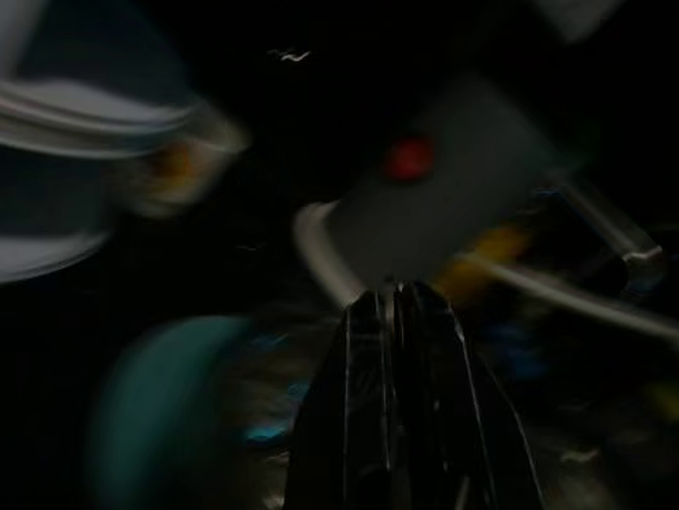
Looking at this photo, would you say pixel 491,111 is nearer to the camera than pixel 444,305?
no

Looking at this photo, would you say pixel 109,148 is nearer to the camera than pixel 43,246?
yes

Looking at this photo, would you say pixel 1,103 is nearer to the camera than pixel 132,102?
yes

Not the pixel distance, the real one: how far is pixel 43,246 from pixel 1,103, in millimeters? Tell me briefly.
Approximately 112 mm.

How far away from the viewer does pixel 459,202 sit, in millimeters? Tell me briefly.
446 mm from the camera.

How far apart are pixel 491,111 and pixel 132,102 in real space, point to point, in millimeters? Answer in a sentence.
I get 276 mm.

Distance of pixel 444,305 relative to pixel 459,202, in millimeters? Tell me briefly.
About 366 mm.

